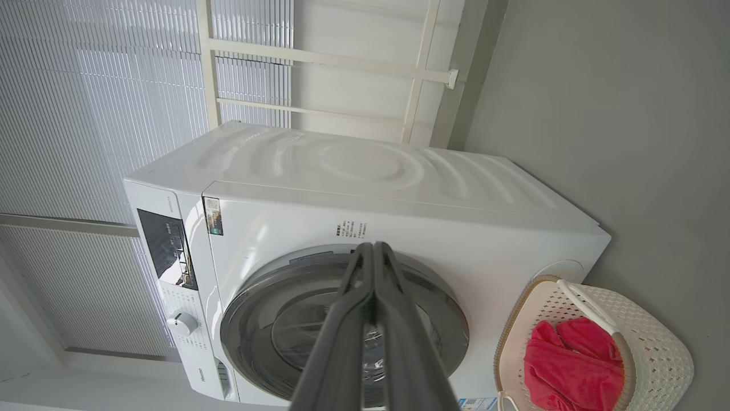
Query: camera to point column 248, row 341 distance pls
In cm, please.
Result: 53.3
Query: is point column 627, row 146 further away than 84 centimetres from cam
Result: no
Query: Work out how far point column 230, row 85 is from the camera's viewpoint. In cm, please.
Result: 126.8
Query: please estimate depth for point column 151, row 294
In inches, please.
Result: 74.0
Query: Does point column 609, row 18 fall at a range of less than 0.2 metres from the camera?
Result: no
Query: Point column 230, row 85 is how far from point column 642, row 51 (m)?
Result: 1.393
